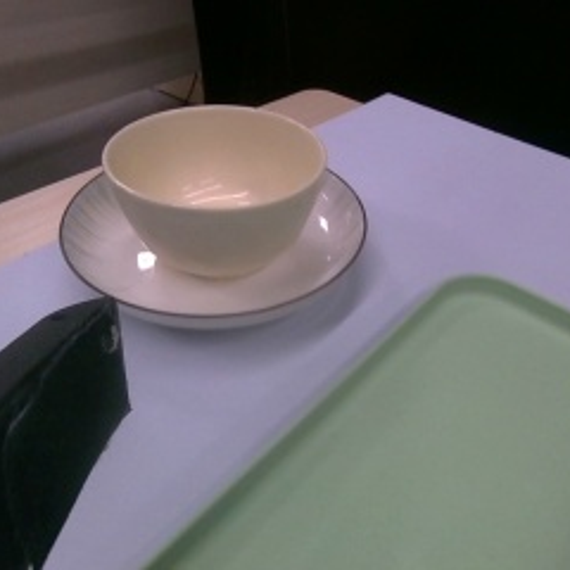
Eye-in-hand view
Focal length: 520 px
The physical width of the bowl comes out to 10.0 cm.
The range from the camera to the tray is 21.8 cm.
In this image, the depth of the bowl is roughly 33.1 cm.
